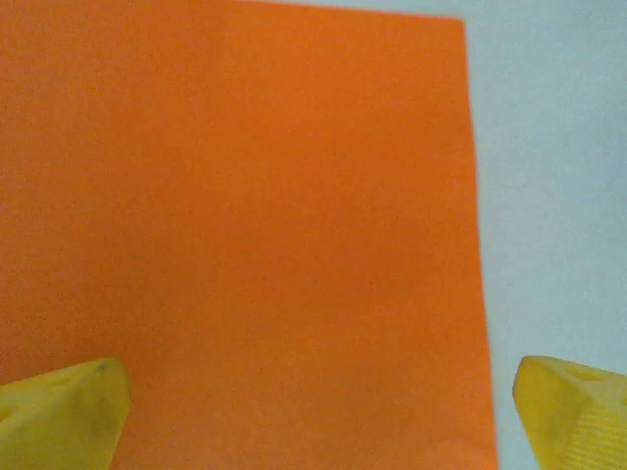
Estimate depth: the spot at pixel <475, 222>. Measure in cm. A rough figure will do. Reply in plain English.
The spot at pixel <475, 222> has a depth from the camera of 14 cm.
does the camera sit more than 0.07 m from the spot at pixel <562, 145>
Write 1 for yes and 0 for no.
1
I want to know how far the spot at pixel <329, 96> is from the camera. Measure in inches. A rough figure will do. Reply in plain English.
The spot at pixel <329, 96> has a depth from the camera of 5 in.
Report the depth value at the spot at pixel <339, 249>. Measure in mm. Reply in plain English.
The estimated depth of the spot at pixel <339, 249> from the camera is 130 mm.
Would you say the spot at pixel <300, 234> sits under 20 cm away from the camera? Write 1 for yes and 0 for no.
1
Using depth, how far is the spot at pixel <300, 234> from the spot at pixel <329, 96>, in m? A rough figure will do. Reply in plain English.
The direct distance between the spot at pixel <300, 234> and the spot at pixel <329, 96> works out to 0.05 m.
